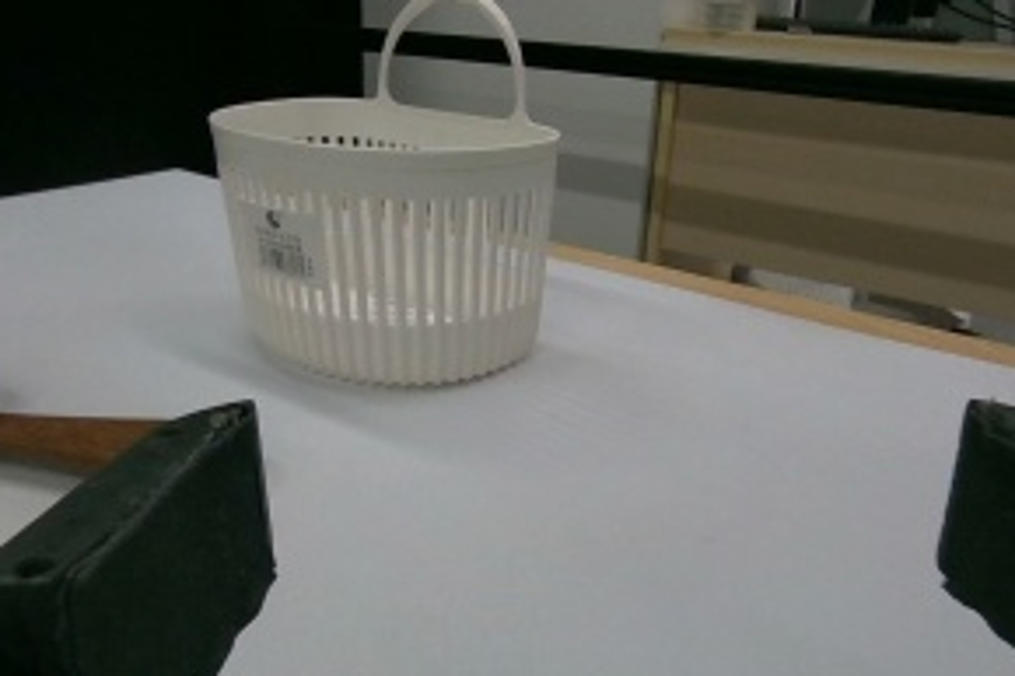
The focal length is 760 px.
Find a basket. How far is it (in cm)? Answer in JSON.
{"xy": [386, 194], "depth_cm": 28.6}
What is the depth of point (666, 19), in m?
1.380
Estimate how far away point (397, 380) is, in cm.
32.3
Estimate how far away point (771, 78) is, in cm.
106.7
